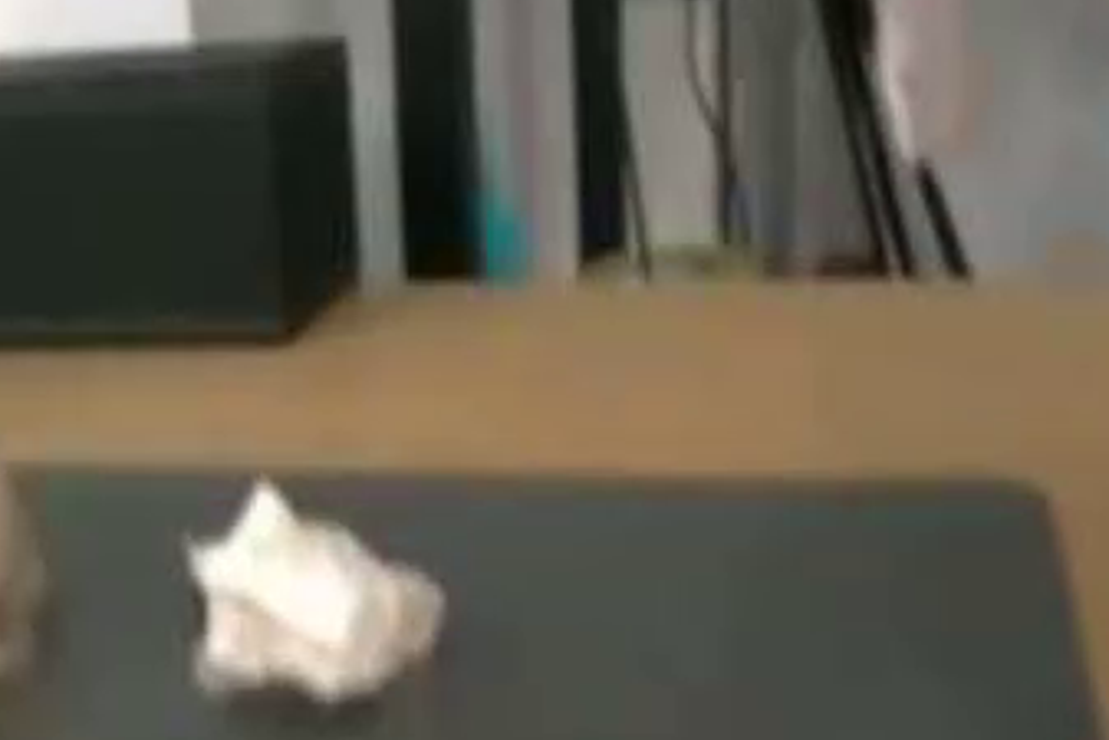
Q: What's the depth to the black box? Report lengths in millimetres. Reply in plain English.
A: That's 724mm.
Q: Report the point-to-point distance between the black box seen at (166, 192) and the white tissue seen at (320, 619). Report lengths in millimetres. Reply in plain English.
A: Just about 330mm.
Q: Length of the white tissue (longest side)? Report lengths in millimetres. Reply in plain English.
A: Estimated 67mm.
